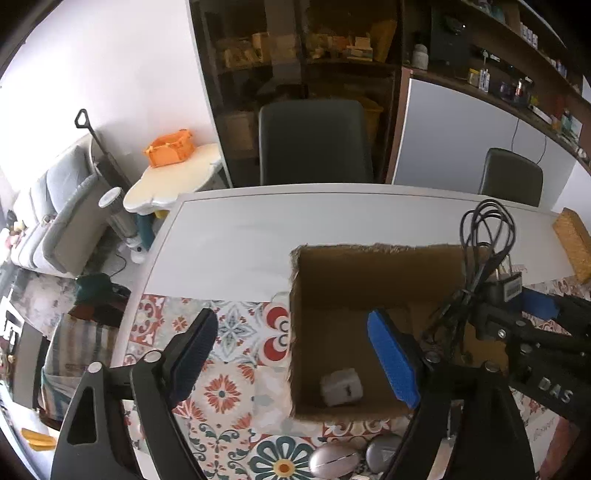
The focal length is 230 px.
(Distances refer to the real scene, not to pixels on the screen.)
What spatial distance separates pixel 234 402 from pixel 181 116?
1539 mm

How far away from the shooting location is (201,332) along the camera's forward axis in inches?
3.53

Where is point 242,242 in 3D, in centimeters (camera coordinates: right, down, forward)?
(-9.7, -1.7, 42.4)

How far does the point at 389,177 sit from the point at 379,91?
1.427 feet

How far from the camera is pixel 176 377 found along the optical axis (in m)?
0.064

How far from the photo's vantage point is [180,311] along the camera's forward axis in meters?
0.340

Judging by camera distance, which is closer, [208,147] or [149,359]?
[149,359]

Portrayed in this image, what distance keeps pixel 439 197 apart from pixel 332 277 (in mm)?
433

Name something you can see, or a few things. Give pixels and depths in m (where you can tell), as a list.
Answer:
- yellow-brown block [574,242]
- white power adapter [341,388]: 0.215 m
- open cardboard box [334,281]: 0.240 m

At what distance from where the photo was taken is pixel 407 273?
22.4 cm

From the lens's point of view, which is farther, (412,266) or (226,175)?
(226,175)

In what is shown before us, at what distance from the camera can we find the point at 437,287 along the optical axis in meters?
0.250

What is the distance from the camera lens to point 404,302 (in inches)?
11.30

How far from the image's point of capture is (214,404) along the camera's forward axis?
248 mm

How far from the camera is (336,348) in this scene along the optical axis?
0.911ft

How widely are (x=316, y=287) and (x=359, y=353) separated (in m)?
0.116

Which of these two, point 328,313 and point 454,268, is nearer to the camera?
point 454,268

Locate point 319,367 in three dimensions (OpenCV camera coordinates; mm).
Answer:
(34, 151, 266)
